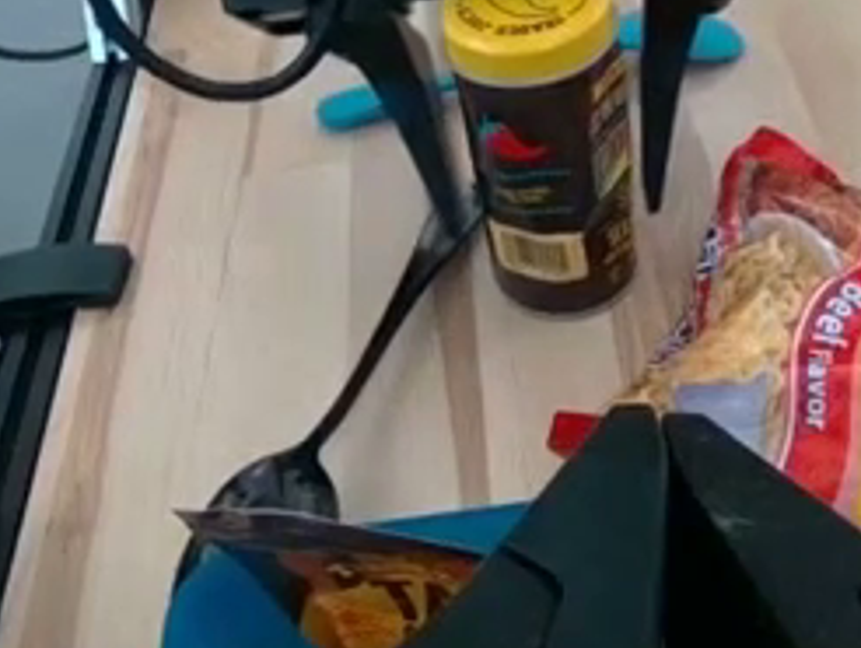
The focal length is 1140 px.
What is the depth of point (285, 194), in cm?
43.5
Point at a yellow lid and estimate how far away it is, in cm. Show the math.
Location: (530, 15)
Edges: (446, 17), (614, 17)
Size in the image = 614 - 446 = 168 px
Real size ≈ 4.7 cm
Distance = focal length * real size / size in the image = 1140 * 4.7 / 168 = 31.9 cm
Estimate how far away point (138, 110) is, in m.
0.485
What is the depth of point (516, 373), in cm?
36.2
